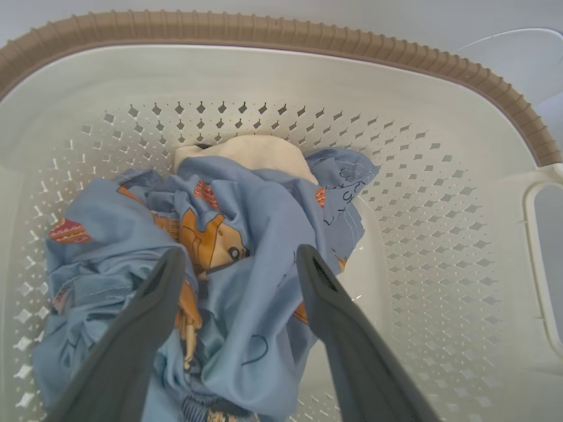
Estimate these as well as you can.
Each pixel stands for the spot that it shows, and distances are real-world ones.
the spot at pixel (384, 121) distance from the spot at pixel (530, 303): 0.13 m.
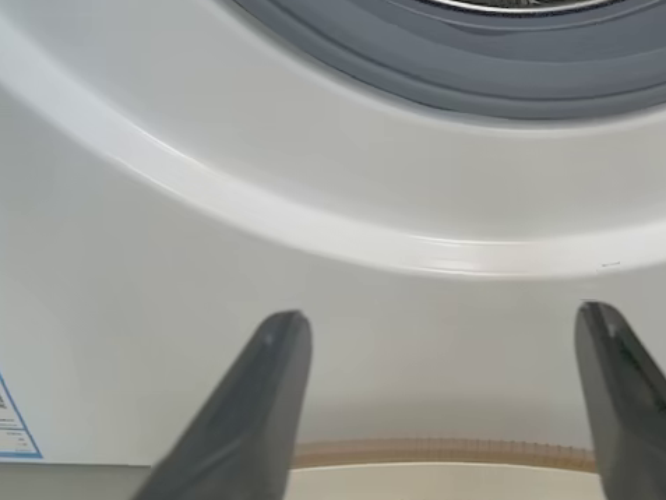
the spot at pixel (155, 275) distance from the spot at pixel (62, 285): 0.04 m.
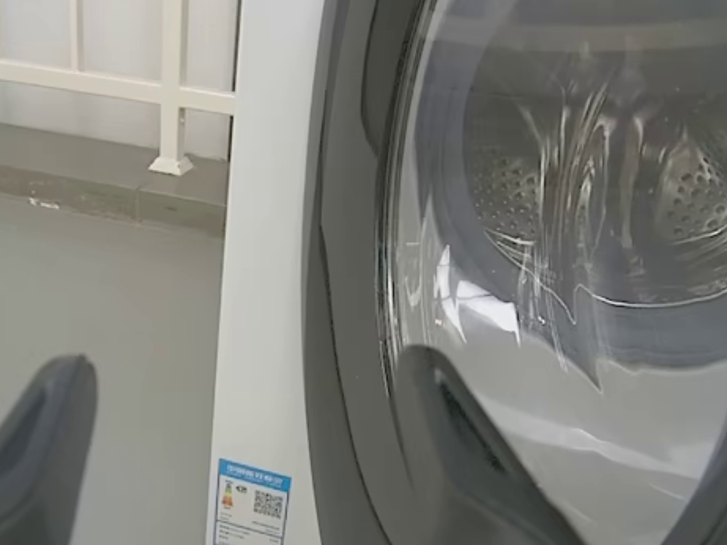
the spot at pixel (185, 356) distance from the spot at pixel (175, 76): 0.48 m.
